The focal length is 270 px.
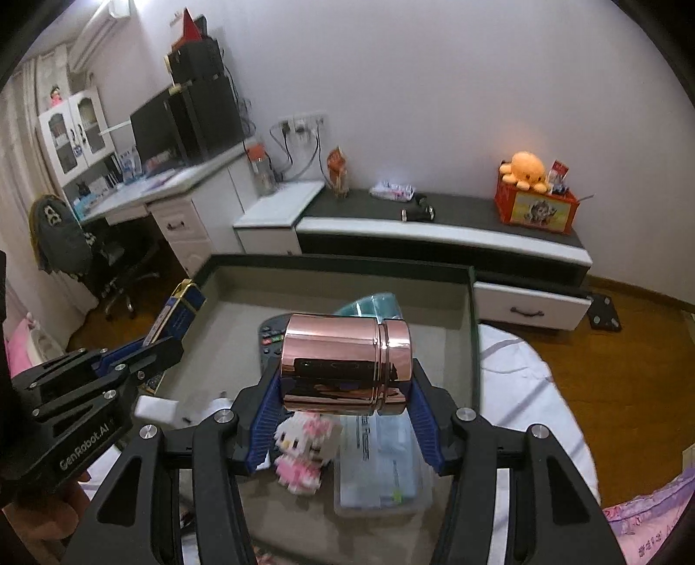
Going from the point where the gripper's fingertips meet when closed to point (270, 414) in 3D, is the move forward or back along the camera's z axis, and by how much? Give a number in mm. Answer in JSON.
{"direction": "back", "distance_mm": 41}

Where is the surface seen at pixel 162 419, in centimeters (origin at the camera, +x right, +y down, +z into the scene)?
(-14.3, 9.7, 16.2)

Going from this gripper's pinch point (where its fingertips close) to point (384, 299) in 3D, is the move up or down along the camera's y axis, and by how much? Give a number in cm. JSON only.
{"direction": "up", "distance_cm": 3.6}

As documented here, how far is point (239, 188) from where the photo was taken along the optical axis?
1.073 m

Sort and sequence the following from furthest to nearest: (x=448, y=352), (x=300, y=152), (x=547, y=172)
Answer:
1. (x=300, y=152)
2. (x=547, y=172)
3. (x=448, y=352)

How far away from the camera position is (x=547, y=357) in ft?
2.799

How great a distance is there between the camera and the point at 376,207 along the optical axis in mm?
1033

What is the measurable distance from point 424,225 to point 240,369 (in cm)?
83.7

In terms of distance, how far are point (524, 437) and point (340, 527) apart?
0.473 feet

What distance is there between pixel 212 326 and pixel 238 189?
3.251ft

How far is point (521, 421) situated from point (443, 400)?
144 mm

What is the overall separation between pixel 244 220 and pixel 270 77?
0.691 metres

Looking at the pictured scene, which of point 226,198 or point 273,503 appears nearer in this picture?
point 273,503

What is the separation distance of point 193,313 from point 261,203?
113.0cm

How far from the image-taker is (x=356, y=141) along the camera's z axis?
1026 mm

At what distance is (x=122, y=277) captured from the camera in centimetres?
135.6

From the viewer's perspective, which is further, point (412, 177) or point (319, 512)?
point (412, 177)

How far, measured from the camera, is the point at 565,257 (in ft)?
2.284

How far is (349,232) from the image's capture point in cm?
93.5

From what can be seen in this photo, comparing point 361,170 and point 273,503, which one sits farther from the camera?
point 361,170

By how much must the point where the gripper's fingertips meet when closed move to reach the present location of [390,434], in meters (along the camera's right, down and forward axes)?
(0.029, 0.048, 0.019)

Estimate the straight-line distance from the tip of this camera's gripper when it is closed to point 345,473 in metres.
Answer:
0.069

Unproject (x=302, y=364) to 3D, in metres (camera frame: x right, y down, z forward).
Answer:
(-0.015, 0.026, 0.101)

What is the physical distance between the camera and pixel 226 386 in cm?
22.4

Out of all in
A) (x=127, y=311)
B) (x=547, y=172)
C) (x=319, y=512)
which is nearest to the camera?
(x=319, y=512)

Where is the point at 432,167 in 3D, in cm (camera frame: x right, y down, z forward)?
(39.1, -56.1, 101.3)

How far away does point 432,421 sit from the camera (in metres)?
0.074
